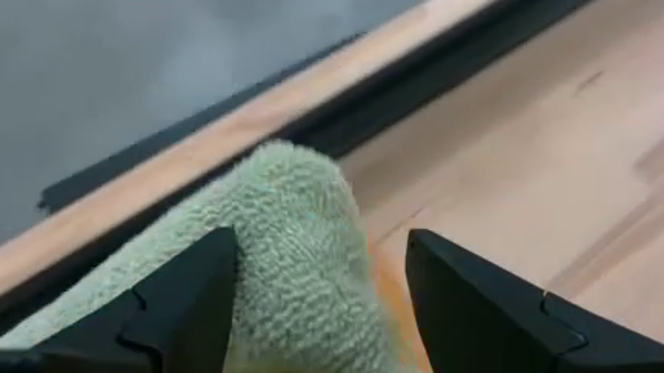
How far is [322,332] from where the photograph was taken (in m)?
0.10

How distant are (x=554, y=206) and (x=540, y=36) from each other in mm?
84

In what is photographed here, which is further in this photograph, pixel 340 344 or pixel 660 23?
pixel 660 23

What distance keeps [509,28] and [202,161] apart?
0.15 metres

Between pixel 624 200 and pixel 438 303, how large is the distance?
162 mm

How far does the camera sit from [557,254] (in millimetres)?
207

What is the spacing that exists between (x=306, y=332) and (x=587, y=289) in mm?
146

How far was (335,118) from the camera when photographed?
21.3cm

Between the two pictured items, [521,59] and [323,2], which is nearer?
[521,59]

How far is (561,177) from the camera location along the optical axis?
218 millimetres

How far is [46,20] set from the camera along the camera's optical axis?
130.3 centimetres

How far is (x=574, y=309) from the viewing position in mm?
74

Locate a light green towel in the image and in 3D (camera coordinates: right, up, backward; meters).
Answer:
[289,263], at (-0.009, -0.015, -0.100)

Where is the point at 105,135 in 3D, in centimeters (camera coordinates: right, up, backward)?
(-57.7, 12.9, -121.2)

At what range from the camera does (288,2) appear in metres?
1.39

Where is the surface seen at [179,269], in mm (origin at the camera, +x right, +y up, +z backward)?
(-25, -13, -80)

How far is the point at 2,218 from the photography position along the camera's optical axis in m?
1.13

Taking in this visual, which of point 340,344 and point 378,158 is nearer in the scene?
point 340,344
